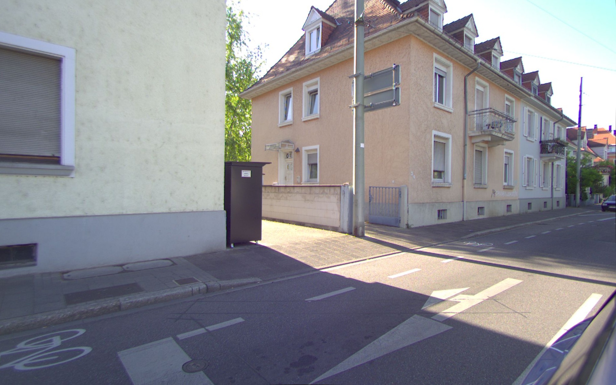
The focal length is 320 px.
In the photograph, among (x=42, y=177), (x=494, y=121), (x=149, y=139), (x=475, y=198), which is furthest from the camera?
(x=475, y=198)

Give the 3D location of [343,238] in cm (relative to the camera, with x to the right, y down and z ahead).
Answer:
(113, 135, 904)

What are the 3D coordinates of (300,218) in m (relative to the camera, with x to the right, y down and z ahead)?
(-0.14, 1.07, 11.70)

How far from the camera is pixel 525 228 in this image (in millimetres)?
12788

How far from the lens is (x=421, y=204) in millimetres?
12554

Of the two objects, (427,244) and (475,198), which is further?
(475,198)

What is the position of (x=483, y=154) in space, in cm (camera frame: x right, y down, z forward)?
(955, -175, 1696)

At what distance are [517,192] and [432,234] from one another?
13.0 m

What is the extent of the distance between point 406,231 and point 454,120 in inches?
252

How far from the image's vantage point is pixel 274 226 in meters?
11.0

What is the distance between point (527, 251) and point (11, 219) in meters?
10.8

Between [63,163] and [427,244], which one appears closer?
[63,163]

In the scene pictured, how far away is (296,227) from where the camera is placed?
418 inches

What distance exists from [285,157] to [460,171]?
9275mm

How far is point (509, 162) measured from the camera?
1974 cm

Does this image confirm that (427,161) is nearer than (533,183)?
Yes

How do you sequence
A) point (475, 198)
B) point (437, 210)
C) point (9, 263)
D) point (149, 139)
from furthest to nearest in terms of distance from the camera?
1. point (475, 198)
2. point (437, 210)
3. point (9, 263)
4. point (149, 139)

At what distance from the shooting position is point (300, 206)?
11715mm

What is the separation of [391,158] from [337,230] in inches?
172

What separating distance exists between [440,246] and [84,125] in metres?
8.60

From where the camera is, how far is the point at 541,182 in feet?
76.3

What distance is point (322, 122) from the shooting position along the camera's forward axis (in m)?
15.8

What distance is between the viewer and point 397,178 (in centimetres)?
1257
